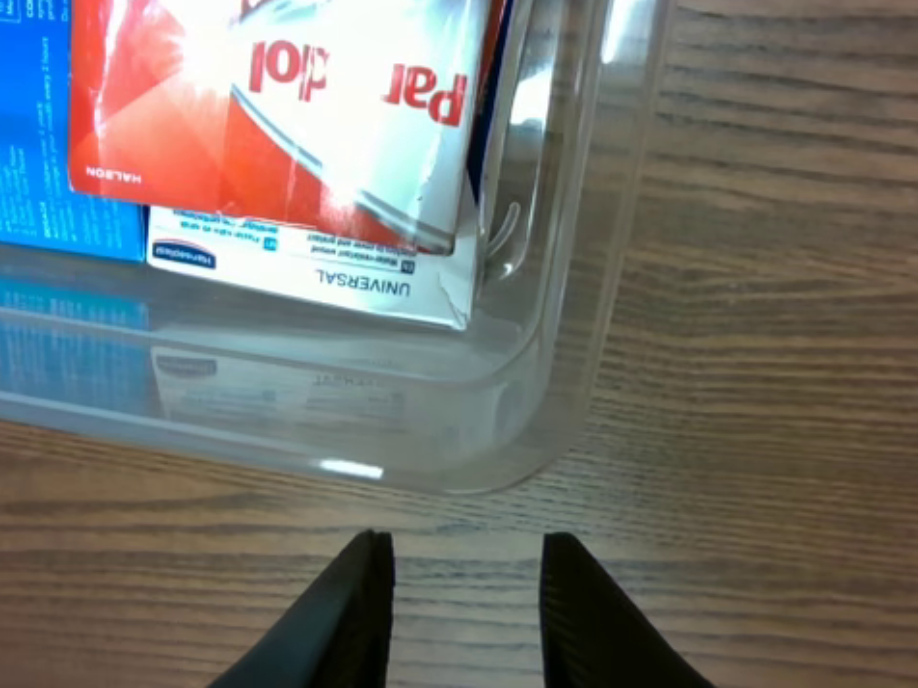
would 50 millimeters of forward travel leave the gripper short of the container at (587, 361)
Format: JSON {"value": true}
Relative to my gripper, is the container at (587, 361) on the left or the right? Format: JSON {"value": "right"}
What's the approach-axis offset to the red box at (278, 110) from the fingertips (mm)? Format: JSON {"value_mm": 76}
Vertical misalignment, gripper frame, to the red box at (278, 110): how much and which way (mm)? Format: JSON Positive means down. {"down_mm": -60}
